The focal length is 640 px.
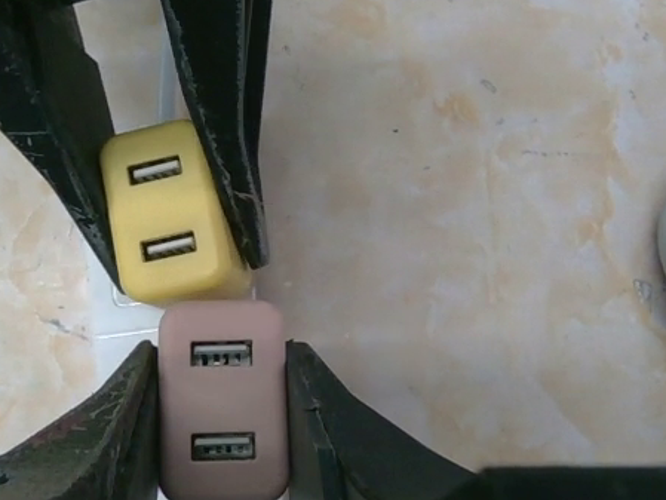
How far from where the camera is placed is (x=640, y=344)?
0.733ft

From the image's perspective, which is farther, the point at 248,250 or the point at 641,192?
the point at 641,192

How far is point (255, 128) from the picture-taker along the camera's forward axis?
15.0cm

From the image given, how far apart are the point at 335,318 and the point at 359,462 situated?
0.448 ft

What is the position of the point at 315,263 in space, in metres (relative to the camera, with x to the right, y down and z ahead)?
(-0.007, 0.005, 0.218)

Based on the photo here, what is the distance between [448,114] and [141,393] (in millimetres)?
160

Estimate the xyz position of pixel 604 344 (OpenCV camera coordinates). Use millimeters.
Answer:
(88, 31, 223)

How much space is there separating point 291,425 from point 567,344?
0.13 metres

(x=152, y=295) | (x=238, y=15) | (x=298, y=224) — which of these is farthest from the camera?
(x=298, y=224)

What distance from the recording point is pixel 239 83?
0.13 metres

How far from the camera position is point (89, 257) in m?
0.21

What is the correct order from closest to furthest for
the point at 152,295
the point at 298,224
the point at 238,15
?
1. the point at 238,15
2. the point at 152,295
3. the point at 298,224

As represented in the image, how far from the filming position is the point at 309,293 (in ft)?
0.71

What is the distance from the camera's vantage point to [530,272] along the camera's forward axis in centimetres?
22.4

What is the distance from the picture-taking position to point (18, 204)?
8.36 inches

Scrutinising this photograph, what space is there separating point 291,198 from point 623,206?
0.368 ft

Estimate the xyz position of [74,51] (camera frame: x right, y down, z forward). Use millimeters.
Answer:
(-65, -50, 156)

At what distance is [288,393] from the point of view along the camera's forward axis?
11.6 cm

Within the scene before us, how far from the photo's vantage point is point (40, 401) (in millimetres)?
203

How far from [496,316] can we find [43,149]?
0.15 meters

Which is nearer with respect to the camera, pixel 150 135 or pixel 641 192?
pixel 150 135

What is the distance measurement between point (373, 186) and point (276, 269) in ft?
0.14

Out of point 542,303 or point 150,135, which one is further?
point 542,303
